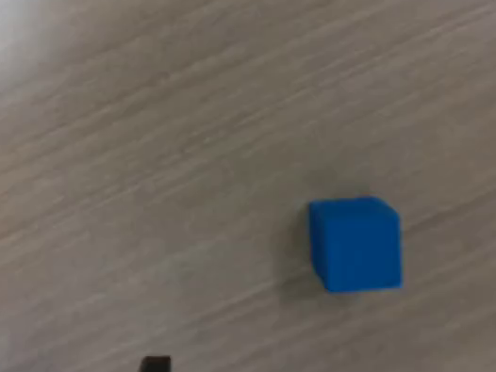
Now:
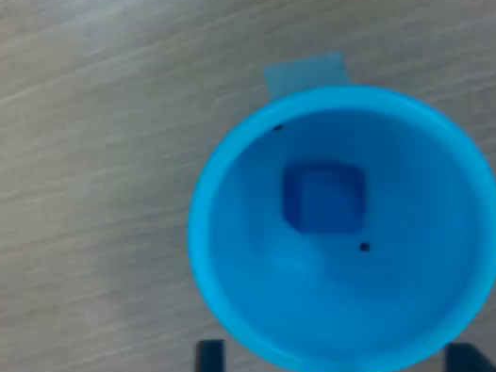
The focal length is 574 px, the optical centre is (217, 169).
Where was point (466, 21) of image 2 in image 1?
[96, 293]
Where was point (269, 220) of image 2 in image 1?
out of view
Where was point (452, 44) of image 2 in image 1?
[88, 319]
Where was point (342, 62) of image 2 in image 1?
out of view
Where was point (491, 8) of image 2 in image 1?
[119, 278]
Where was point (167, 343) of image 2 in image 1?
out of view
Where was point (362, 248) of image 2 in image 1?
out of view
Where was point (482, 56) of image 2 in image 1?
[123, 326]
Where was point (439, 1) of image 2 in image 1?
[63, 278]
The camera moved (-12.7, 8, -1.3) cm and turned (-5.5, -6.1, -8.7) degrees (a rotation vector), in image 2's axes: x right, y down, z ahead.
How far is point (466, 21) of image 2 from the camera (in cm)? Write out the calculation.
Match in image 1: (96, 293)
Lens distortion: small
Without the rotation = (96, 293) rotated by (5.5, 6.1, 8.7) degrees = (147, 220)
Shift in x = 147 - 466 = -319 px
Pixels from centre = 147 - 217 = -70 px
Depth = (focal length * move right - pixels from centre * move ahead) / shift = (574 * (-12.7) - (-70) * (-1.3)) / (-319) = (-7289.8 - 91) / (-319) = -7380.8 / (-319) = 23.1 cm
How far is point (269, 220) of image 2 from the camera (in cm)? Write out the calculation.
Match in image 1: out of view, so can't triangulate
Depth: about 25.7 cm
